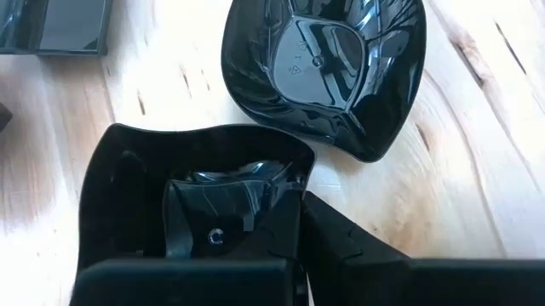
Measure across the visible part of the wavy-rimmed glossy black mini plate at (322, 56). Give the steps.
True size ~ 8.1 cm
Edges: (225, 80), (419, 80)
Size in pixels = 419 - 225 = 194 px
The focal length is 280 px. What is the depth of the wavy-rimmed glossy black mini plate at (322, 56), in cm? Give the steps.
Distance = focal length * true size / size in pixels = 280 * 8.1 / 194 = 11.7 cm
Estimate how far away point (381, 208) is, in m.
0.128
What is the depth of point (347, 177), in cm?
13.1
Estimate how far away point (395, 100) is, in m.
0.113
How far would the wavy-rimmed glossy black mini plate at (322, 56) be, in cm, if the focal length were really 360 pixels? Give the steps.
Distance = focal length * true size / size in pixels = 360 * 8.1 / 194 = 15.0 cm
